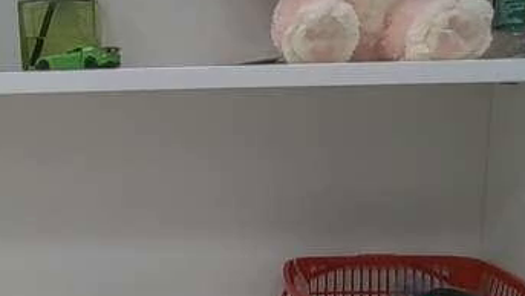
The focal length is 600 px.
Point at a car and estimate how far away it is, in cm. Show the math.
Position in the image: (91, 57)
Edge pixels: (37, 60), (119, 55)
Size in pixels = sqrt((119 - 37)^2 + (60 - 55)^2) = 82 px
Physical size: about 7.4 cm
Depth = focal length * physical size / size in pixels = 600 * 7.4 / 82 = 54.1 cm
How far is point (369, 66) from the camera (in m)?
0.494
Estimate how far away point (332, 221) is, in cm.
76.2
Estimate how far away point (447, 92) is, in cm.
72.4
